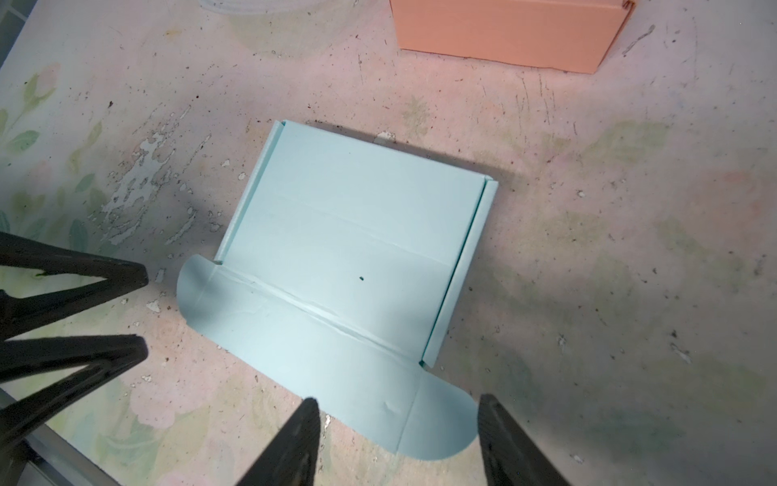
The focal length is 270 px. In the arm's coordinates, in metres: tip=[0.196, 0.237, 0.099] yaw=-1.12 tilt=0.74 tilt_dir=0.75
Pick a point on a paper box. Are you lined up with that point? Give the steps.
Paper box: pixel (559, 34)
Spot straight below the gripper: (415, 383)
Gap right in the image ≈ 0.095 m
Gap up in the image ≈ 0.196 m
Image right, in the arm's axes = (cos(yaw), sin(yaw)) = (cos(-1.12), sin(-1.12)) = (0.436, -0.900)
Image up, in the arm's axes = (-sin(yaw), cos(yaw)) = (0.900, 0.436)
Move = gap right × image right + gap up × image up = 0.095 × (0.436, -0.900) + 0.196 × (0.900, 0.436) = (0.218, 0.000) m
Goal = tip + move = (0.196, 0.237) + (0.218, 0.000) = (0.414, 0.237) m
Length of the move = √(0.218² + 0.000²) = 0.218 m
Lined up (within 0.02 m)? 0.218 ≥ 0.02, so no
